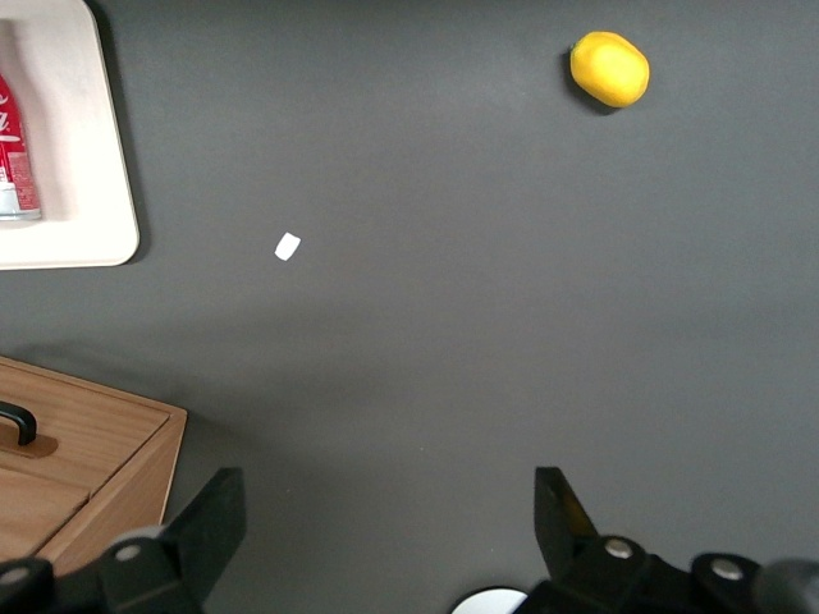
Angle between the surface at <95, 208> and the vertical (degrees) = 89
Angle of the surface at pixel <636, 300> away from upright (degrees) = 90
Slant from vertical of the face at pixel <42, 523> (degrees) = 4
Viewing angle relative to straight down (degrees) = 16
